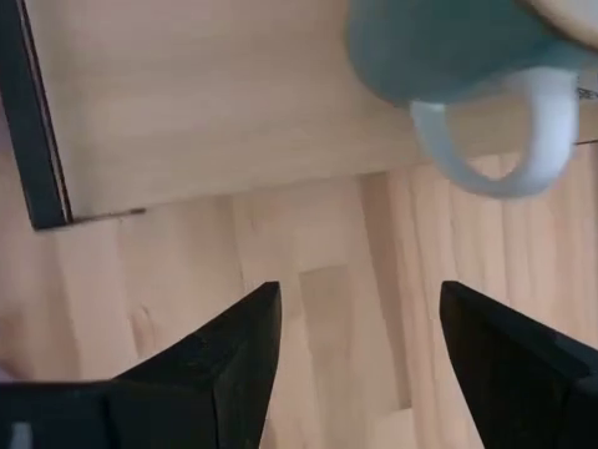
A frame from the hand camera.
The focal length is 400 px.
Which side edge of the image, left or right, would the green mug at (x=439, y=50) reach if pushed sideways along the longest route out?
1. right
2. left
2. left
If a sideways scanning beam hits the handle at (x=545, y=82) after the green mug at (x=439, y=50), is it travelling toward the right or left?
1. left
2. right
2. right
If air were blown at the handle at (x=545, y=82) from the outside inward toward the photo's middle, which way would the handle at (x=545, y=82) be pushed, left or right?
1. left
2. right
1. left
